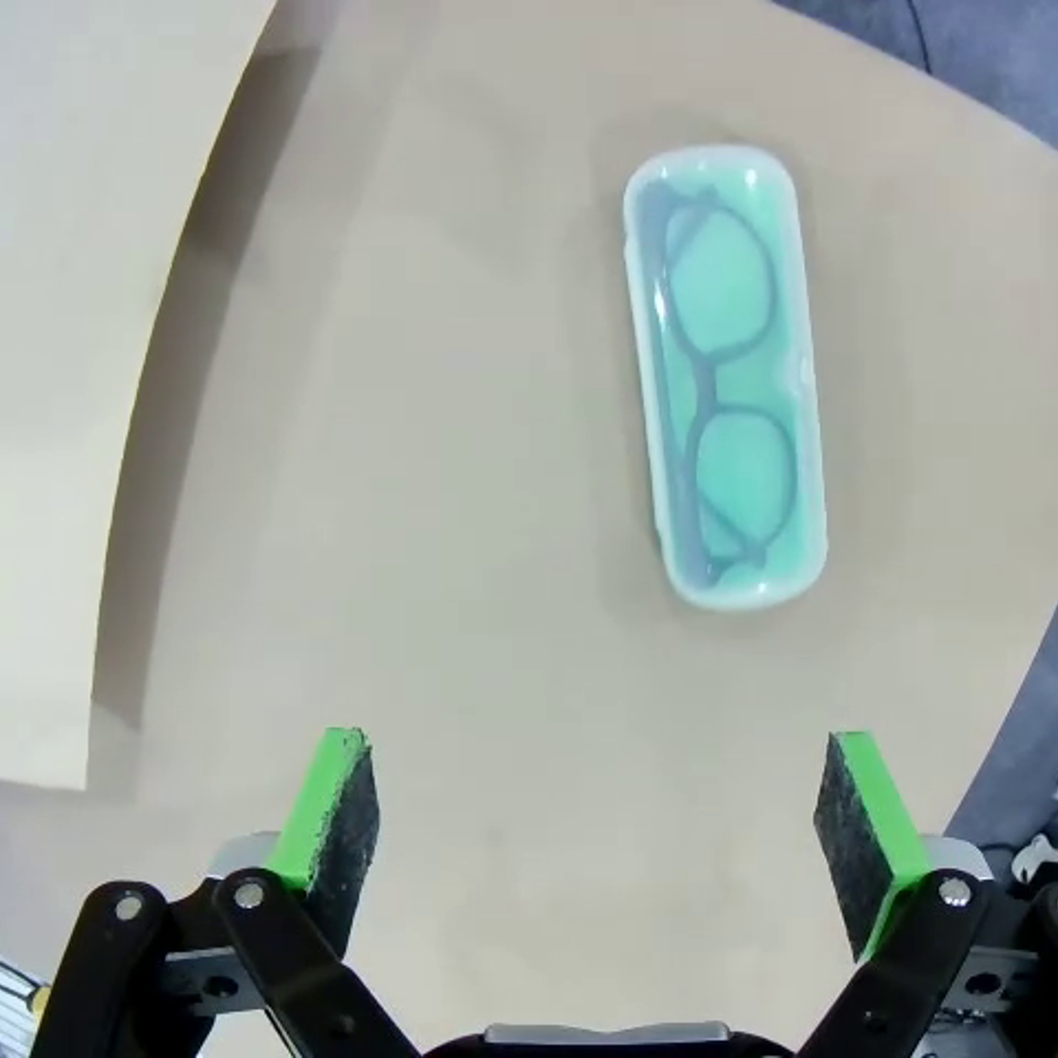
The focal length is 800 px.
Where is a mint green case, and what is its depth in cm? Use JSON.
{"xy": [717, 285], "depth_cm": 26.8}
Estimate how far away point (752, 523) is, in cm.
28.9
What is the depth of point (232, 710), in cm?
31.2
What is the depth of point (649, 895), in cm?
34.8
